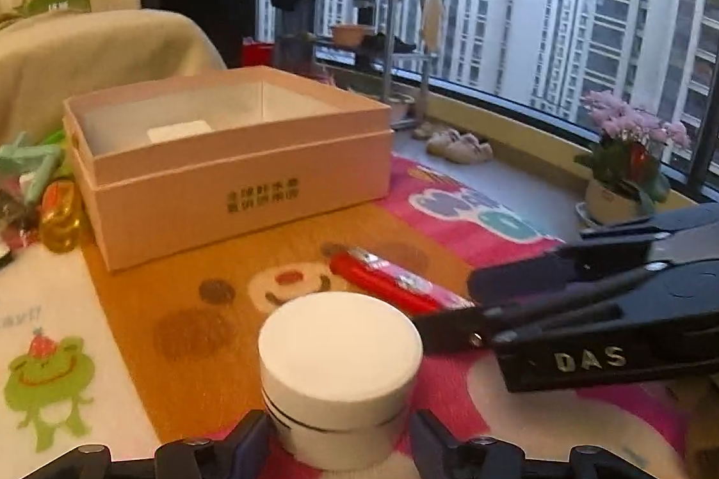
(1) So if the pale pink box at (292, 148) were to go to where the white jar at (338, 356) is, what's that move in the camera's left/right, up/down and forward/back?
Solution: 1.1in right, 4.3in down and 5.2in back
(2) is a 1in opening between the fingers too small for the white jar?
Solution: yes
